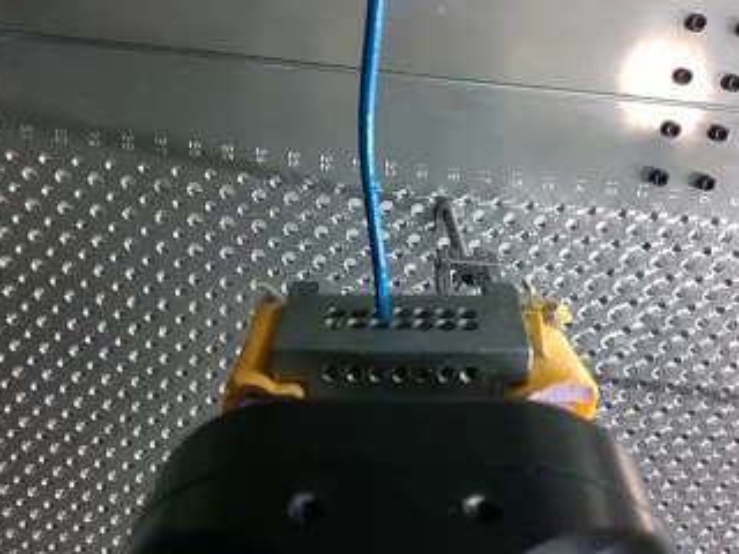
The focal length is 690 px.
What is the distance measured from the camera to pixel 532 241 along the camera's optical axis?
1.450ft

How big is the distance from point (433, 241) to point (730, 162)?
190 millimetres

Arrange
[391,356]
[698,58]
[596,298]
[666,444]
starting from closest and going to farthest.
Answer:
[391,356], [698,58], [596,298], [666,444]

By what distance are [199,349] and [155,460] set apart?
9.9cm

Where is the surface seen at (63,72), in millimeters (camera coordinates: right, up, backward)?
(-177, 118, -412)

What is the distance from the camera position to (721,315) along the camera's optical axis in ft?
1.502

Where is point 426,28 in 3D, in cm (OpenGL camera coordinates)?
(3.2, 14.2, -39.7)

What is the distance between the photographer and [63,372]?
48.5 centimetres

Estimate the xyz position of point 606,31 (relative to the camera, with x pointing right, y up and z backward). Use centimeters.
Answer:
(13.6, 14.1, -39.4)

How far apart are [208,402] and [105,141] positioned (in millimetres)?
188

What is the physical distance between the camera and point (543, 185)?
429 millimetres

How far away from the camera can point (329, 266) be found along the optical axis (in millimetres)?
452

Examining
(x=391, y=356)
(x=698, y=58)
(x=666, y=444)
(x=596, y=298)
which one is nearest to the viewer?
(x=391, y=356)

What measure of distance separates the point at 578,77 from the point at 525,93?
3.2 centimetres

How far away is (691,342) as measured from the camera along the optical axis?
0.466 m

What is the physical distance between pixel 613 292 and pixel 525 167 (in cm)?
10.6

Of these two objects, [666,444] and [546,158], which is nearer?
[546,158]

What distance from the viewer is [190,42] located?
40.3 cm

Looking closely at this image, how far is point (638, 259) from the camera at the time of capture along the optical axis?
44.5 centimetres

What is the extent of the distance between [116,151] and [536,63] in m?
0.256

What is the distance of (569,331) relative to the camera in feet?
1.525

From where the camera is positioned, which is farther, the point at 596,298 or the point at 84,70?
the point at 596,298

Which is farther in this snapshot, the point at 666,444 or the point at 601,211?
the point at 666,444
